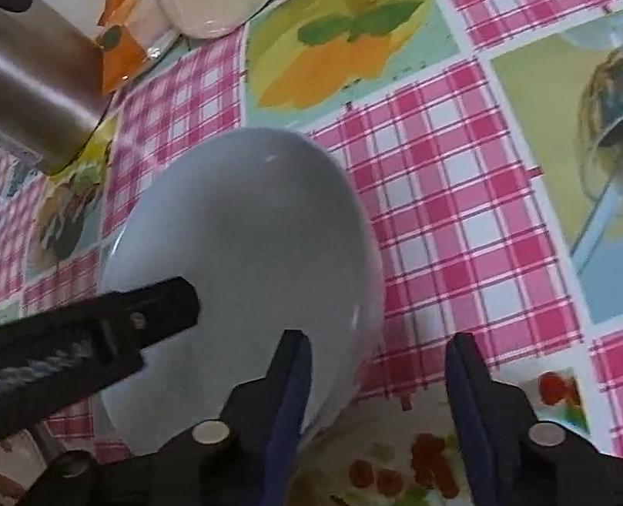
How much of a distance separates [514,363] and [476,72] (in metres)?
0.116

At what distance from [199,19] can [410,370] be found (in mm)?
244

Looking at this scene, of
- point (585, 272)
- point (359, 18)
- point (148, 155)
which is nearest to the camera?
point (585, 272)

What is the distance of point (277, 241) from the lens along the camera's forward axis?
5.86 inches

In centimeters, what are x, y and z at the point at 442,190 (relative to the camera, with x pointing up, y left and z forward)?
(2.3, -4.8, 16.7)

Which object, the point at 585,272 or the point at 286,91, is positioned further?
the point at 286,91

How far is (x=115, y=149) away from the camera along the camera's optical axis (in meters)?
0.319

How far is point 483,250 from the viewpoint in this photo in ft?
0.497

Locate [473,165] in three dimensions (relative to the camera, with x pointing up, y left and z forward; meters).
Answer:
(0.032, -0.059, 0.163)

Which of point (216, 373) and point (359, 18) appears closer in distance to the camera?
point (216, 373)

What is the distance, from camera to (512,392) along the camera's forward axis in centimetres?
8.9

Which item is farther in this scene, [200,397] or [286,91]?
[286,91]

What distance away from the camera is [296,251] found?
0.146 m

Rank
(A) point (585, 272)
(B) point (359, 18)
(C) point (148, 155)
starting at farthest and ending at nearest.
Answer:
(C) point (148, 155), (B) point (359, 18), (A) point (585, 272)

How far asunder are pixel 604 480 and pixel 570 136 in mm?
125

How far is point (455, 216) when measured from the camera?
0.161m

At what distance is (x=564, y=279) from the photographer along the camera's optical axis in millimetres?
133

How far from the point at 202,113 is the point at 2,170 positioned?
1.270ft

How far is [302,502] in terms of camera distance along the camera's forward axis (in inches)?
6.18

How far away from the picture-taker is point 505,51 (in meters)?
0.169

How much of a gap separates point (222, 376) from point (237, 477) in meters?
0.077

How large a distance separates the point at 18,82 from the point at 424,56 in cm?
30.3

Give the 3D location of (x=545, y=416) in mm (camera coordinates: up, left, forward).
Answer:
(-50, -68, 123)
